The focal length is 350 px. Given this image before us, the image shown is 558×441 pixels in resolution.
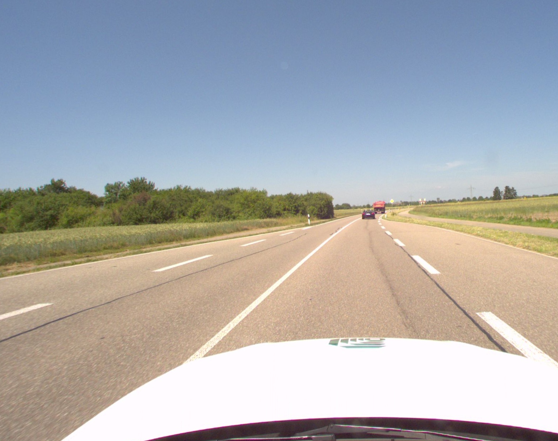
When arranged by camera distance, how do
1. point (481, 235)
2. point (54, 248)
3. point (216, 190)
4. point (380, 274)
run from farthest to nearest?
point (216, 190), point (54, 248), point (481, 235), point (380, 274)

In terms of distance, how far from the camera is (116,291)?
7613 millimetres

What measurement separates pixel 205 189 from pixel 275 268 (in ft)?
242

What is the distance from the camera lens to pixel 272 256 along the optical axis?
11.7 metres

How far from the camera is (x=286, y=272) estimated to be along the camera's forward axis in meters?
8.62

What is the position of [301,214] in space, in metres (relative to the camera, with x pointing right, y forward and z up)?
(4.65, 64.47, 1.10)

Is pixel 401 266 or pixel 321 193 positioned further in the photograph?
pixel 321 193

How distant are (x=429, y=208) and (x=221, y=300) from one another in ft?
199

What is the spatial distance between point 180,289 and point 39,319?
7.04 feet

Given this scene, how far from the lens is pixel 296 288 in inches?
267

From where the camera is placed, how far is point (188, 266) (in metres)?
10.5

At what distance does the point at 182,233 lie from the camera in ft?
102

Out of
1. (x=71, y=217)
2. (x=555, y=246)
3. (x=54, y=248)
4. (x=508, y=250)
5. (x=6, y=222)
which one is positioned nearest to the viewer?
(x=508, y=250)

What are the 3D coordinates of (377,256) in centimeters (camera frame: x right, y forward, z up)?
(306, 1035, -112)

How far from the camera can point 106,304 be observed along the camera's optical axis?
261 inches

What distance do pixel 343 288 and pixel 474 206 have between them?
53.0 meters

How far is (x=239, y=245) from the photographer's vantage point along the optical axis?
52.6ft

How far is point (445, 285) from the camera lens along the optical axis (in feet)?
20.6

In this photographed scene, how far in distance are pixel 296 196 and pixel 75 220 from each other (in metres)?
33.8

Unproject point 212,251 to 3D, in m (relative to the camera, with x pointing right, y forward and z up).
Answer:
(-2.37, 14.11, -1.14)

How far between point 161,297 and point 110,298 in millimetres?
925

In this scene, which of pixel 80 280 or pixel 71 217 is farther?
pixel 71 217

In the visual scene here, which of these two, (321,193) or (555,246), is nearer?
(555,246)
